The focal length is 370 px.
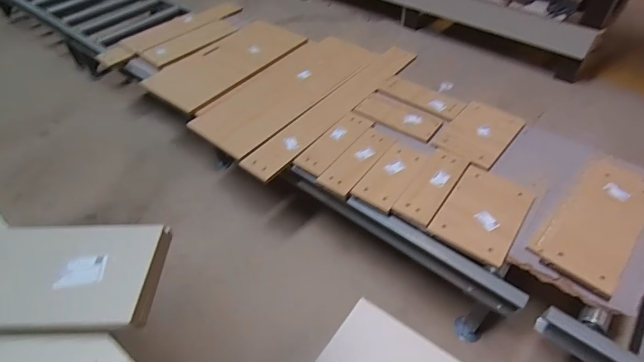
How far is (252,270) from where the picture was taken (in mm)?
1474

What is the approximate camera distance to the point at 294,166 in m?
1.244

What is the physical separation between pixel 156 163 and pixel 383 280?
1.220 metres

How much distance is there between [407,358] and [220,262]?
1193 millimetres

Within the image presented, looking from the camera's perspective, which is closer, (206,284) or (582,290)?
(582,290)

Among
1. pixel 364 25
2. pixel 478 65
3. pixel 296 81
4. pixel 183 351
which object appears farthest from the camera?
pixel 364 25

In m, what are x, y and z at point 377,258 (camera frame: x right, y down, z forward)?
(0.209, 0.294, 1.397)

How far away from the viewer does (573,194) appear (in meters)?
1.047

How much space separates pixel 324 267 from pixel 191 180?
656 mm

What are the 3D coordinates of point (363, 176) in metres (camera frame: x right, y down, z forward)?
(0.132, -0.015, 1.172)

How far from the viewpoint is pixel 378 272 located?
4.487 ft

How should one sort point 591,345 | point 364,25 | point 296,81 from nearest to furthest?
point 591,345 < point 296,81 < point 364,25

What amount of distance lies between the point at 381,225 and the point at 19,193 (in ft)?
4.479

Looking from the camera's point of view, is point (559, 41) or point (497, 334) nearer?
point (497, 334)

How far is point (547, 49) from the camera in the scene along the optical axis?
6.913 feet

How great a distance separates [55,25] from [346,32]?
1828 millimetres

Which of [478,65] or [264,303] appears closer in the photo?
[264,303]

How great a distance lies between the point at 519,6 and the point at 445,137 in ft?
4.290

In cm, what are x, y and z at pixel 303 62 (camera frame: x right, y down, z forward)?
(-7.9, -51.7, 161.4)

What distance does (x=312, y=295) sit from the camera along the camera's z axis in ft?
4.651

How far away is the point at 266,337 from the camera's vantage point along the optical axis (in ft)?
4.488

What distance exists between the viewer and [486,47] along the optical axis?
244.1 centimetres

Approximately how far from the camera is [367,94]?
4.787 ft
